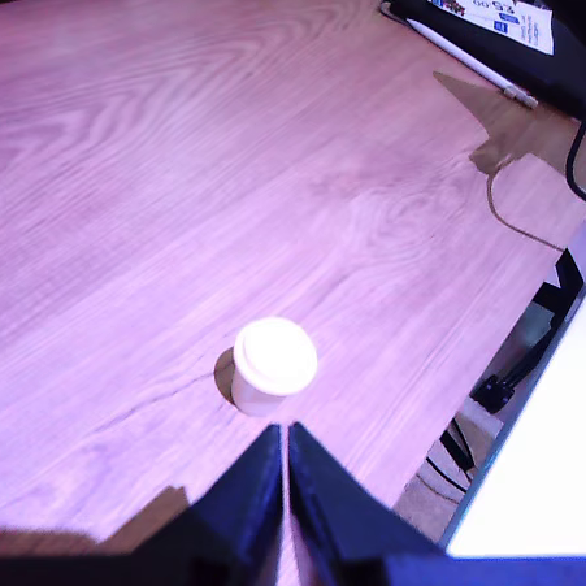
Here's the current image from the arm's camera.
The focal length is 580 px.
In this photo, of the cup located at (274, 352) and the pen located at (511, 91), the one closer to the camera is the cup.
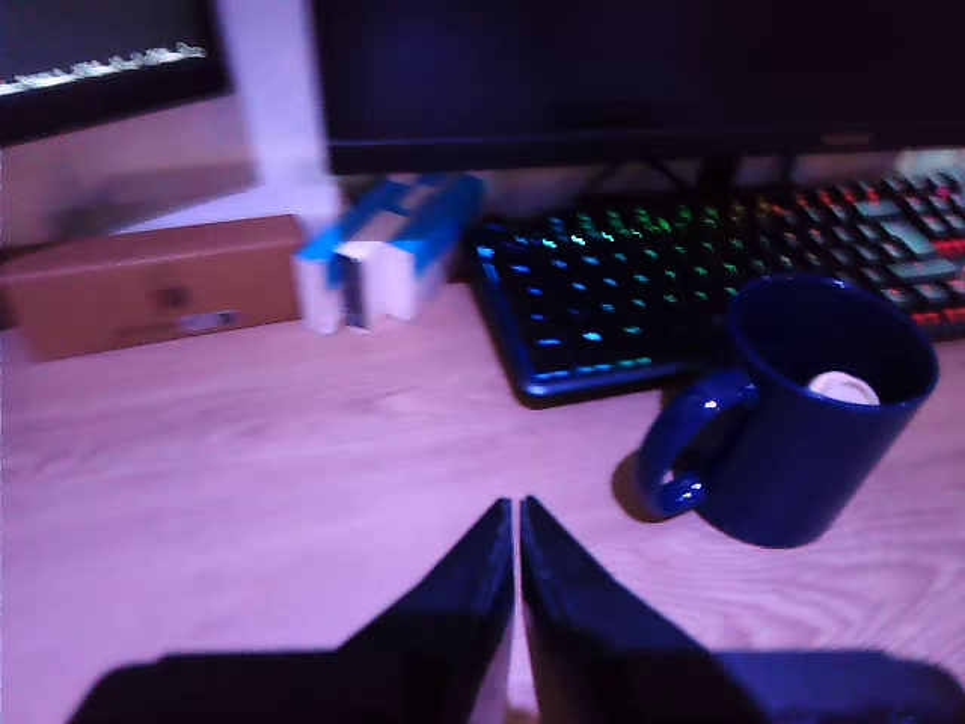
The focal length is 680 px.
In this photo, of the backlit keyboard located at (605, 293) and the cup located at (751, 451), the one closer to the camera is the cup.
